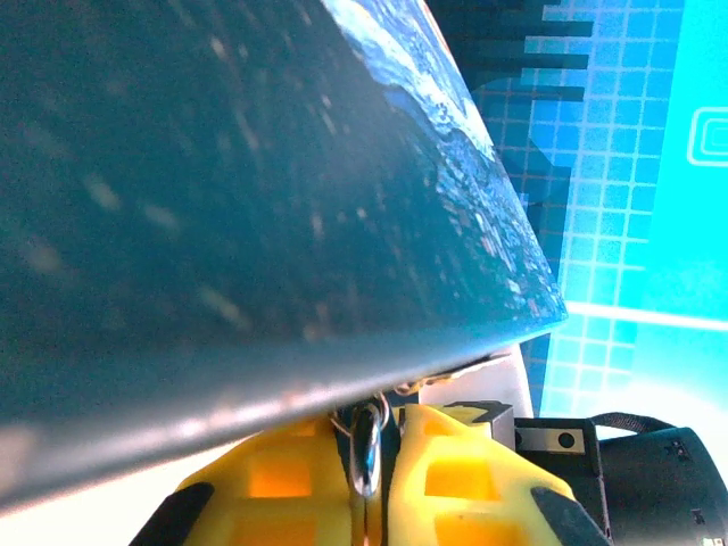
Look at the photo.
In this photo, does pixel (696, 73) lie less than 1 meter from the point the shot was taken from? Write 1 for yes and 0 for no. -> 1
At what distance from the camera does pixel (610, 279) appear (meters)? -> I'd say 0.605 meters.
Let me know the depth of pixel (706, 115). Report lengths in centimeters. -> I'd say 57.4 centimeters.
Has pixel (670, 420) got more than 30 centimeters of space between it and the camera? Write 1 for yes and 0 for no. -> 1
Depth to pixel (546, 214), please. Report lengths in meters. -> It's 0.618 meters away.
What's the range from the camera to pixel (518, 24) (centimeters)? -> Depth: 61.1 centimeters.
